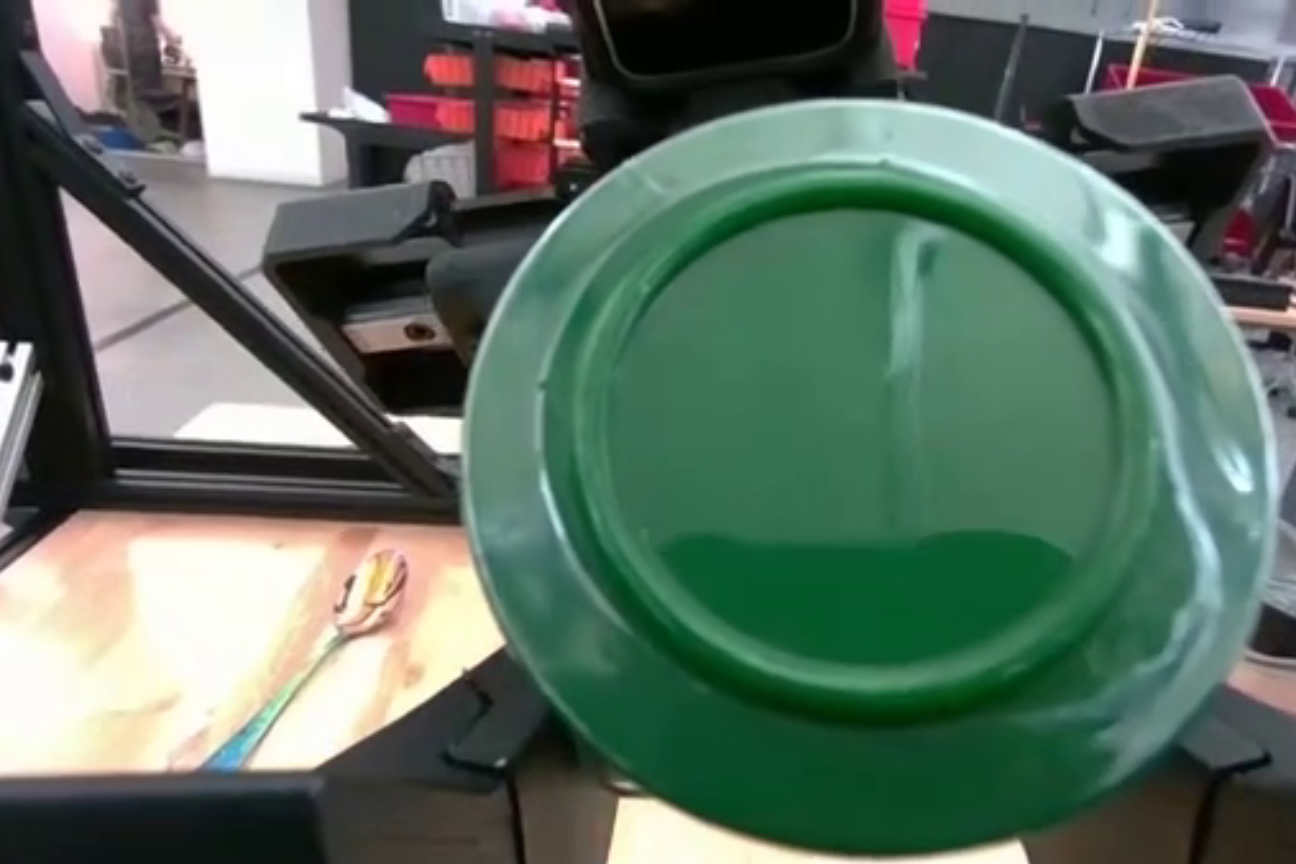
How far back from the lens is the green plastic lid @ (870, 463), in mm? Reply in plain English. The depth of the green plastic lid @ (870, 463) is 62 millimeters.
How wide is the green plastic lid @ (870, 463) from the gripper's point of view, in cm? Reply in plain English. Width-wise, the green plastic lid @ (870, 463) comes in at 6.3 centimeters.
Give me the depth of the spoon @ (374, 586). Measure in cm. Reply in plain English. The distance between the lens and the spoon @ (374, 586) is 48.1 centimeters.
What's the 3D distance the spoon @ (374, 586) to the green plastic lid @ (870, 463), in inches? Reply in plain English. From the spoon @ (374, 586) to the green plastic lid @ (870, 463) it is 18.7 inches.
